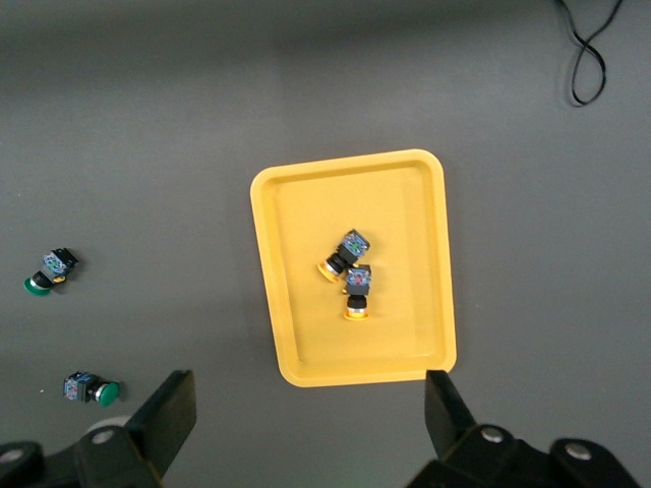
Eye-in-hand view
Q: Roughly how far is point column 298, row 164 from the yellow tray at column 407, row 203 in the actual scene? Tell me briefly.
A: It's about 16.3 centimeters.
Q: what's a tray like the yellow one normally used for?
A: holding or carrying small items
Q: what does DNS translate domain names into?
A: IP addresses
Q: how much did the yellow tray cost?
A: can't tell from the photo
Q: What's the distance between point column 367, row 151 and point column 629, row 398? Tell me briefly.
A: I'd say 53.8 centimeters.
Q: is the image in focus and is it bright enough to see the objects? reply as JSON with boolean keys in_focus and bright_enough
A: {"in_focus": true, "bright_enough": true}
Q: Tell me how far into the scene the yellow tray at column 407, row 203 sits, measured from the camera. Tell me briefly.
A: About 56.2 centimeters.
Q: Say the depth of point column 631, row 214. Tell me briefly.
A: Its depth is about 53.5 centimeters.
